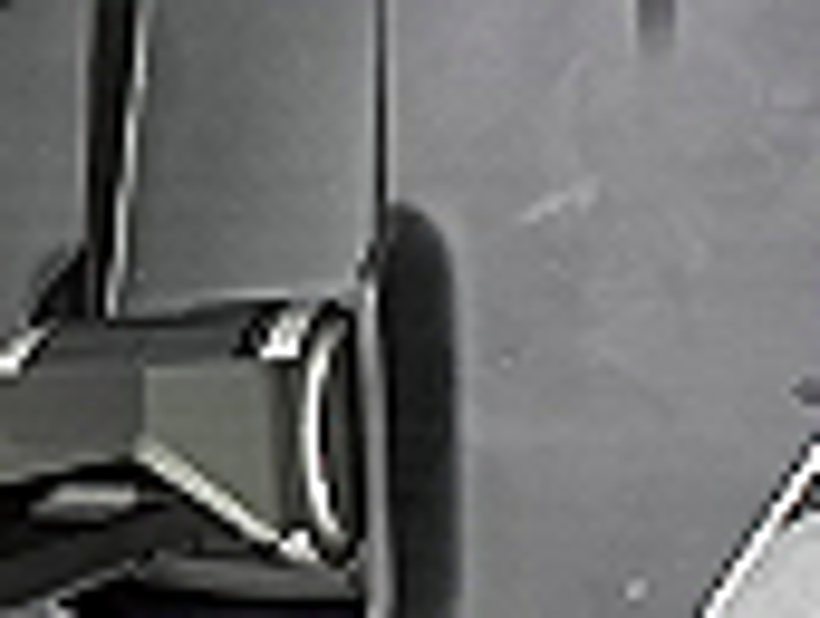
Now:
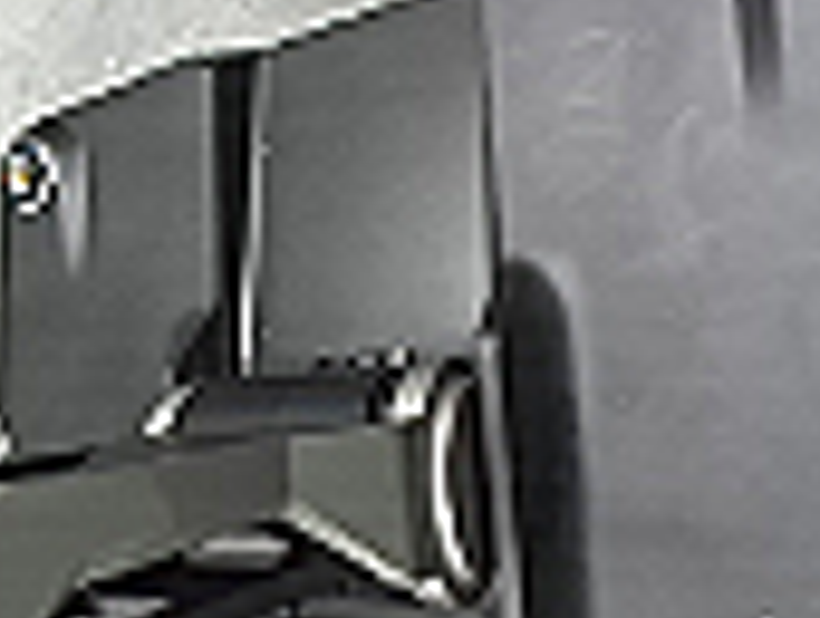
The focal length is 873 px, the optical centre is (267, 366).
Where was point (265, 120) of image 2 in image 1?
[148, 46]
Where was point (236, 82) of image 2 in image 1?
[120, 2]
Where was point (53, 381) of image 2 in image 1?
out of view
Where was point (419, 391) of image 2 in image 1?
[294, 332]
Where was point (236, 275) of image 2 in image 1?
[109, 213]
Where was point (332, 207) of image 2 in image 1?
[214, 147]
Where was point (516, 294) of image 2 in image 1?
[399, 236]
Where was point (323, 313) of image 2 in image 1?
[201, 257]
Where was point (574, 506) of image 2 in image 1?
[446, 463]
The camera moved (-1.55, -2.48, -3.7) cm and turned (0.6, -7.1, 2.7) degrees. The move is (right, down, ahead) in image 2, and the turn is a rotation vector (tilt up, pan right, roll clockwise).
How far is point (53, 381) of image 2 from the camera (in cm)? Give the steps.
Match in image 1: out of view, so can't triangulate
Estimated depth ~ 67.4 cm
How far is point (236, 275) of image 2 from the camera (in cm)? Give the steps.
Match in image 1: (109, 213)
Lens distortion: small
Corrected for the turn = (109, 213) rotated by (-0.6, 7.1, -2.7) degrees = (212, 230)
Disparity in y = 230 - 275 = -45 px
Pixels from centre = 230 - 366 = -136 px
Depth = (focal length * move down - pixels from centre * move ahead) / disparity = (873 * (-2.48) - (-136) * (-3.7)) / (-45) = (-2165.04 - 503.2) / (-45) = -2668.24 / (-45) = 59.3 cm
